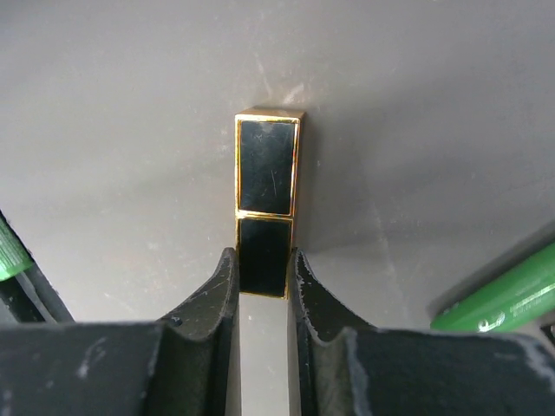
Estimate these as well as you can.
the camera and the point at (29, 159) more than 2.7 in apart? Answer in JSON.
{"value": true}
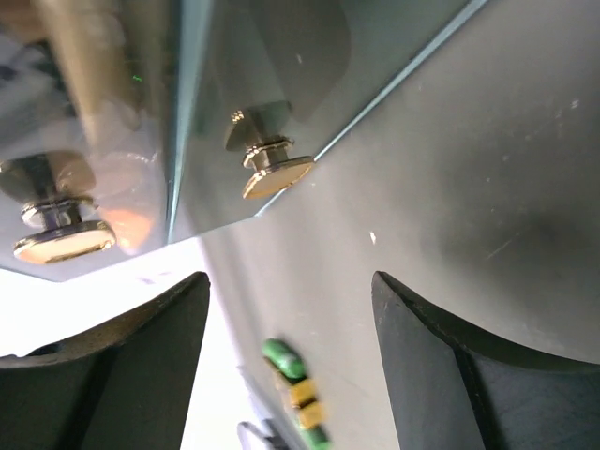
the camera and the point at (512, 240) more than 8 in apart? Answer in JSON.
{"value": false}
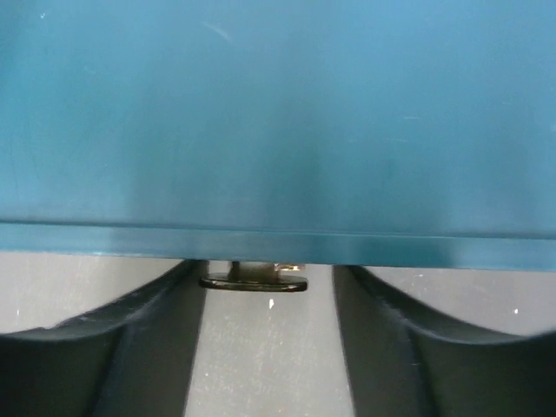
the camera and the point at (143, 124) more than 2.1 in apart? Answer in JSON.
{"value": true}
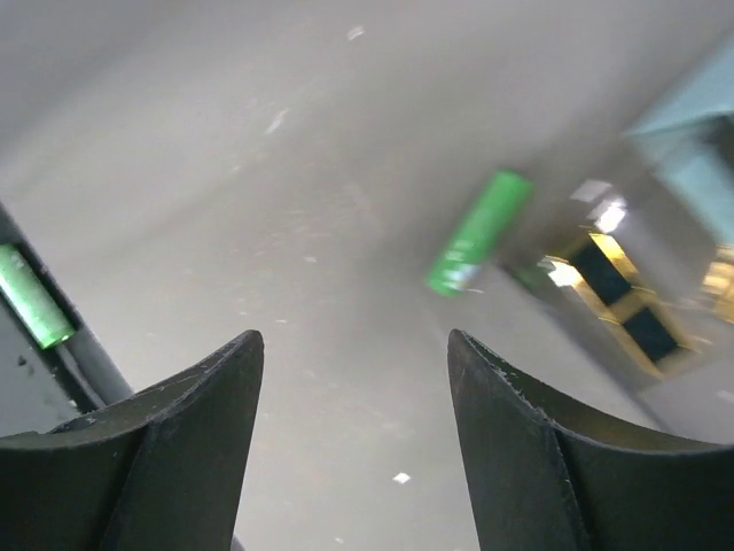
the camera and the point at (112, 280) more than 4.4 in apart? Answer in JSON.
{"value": true}
